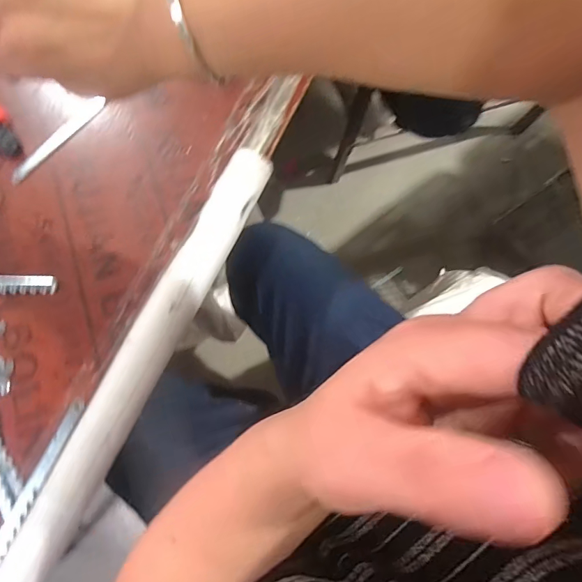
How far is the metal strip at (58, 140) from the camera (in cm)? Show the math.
Edge pixels: (13, 183), (104, 98)
True span ≈ 14.9 cm
Apparent span = sqrt((104 - 13)^2 + (183 - 98)^2) = 125 px
Focal length ≈ 400 px
Depth = focal length * true span / apparent span = 400 * 14.9 / 125 = 47.7 cm
